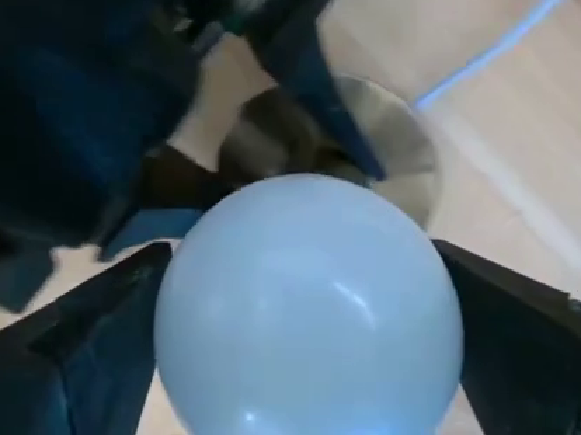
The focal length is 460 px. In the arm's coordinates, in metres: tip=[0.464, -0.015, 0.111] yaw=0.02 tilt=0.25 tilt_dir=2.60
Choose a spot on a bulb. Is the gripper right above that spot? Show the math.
Bulb: pixel (306, 306)
Spot straight below the gripper: (306, 263)
Error right in the picture ~ 0.004 m
Error up in the picture ~ 0.006 m, ignoring height (the point only appears below the landing spot because of the viewpoint)
Picture right, in the arm's axes = (cos(yaw), sin(yaw)) = (cos(0.02), sin(0.02)) = (1.000, 0.020)
Picture up, in the arm's axes = (-sin(yaw), cos(yaw)) = (-0.020, 1.000)
Move = error right * picture right + error up * picture up = 0.004 * (1.000, 0.020) + 0.006 * (-0.020, 1.000) = (0.004, 0.006) m
New position = tip + move = (0.464, -0.015) + (0.004, 0.006) = (0.468, -0.009) m
Distance to move = sqrt(0.004**2 + 0.006**2) = 0.007 m
Lined up (within 0.02 m)? 0.007 < 0.02, so yes
